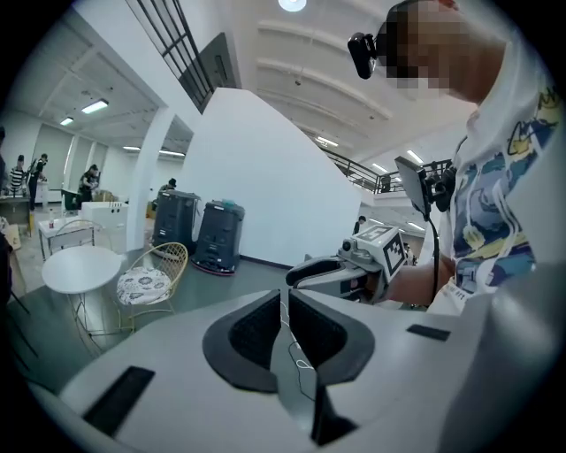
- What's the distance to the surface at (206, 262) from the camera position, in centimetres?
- 196.6 centimetres
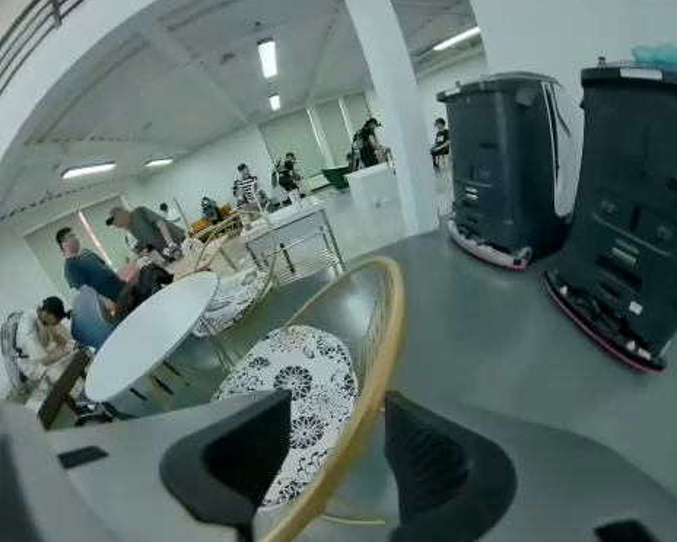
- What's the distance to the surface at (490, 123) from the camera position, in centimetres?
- 93.6 centimetres
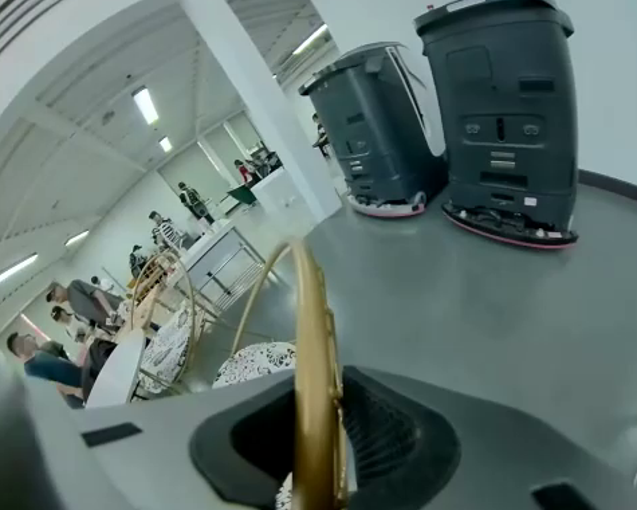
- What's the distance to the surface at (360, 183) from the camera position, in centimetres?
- 152.3 centimetres
